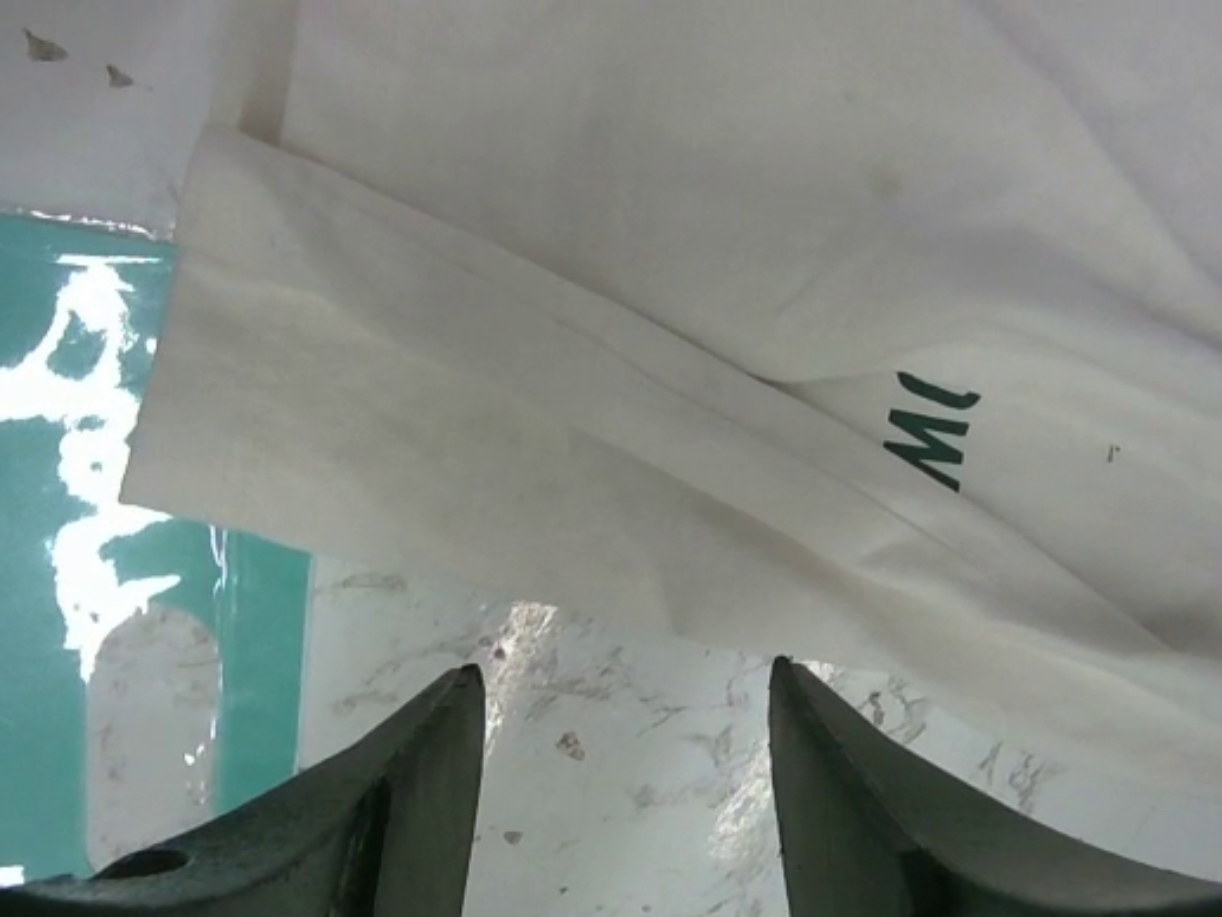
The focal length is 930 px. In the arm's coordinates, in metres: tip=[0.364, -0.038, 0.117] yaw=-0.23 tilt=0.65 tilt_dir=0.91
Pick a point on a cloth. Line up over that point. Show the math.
Cloth: at (929, 342)
Spot straight below the gripper: (508, 530)
Error right in the image ≈ 0.123 m
Error up in the image ≈ 0.046 m
Image right, in the arm's axes = (cos(yaw), sin(yaw)) = (cos(-0.23), sin(-0.23)) = (0.974, -0.228)
Image up, in the arm's axes = (-sin(yaw), cos(yaw)) = (0.228, 0.974)
Move = error right * image right + error up * image up = 0.123 * (0.974, -0.228) + 0.046 * (0.228, 0.974) = (0.130, 0.017) m
Target = tip + move = (0.364, -0.038) + (0.130, 0.017) = (0.494, -0.021) m
Distance to move = sqrt(0.130^2 + 0.017^2) = 0.131 m
Lined up before moving (within 0.02 m)? 0.131 >= 0.02, so no
